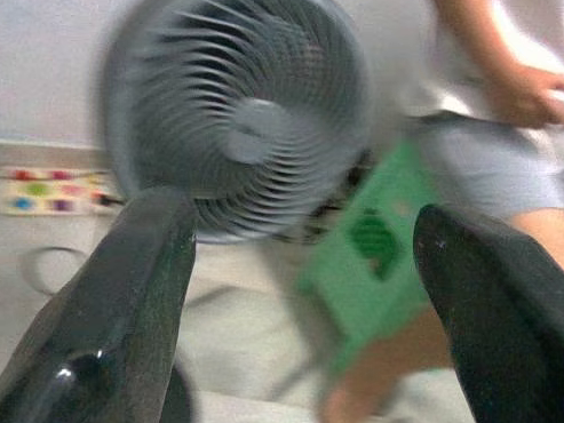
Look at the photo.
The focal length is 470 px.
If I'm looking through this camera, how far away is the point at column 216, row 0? about 0.351 metres
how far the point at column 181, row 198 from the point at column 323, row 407 about 1.013 metres
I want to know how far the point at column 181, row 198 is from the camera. about 0.092 metres
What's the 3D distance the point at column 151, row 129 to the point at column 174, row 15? about 0.094 metres
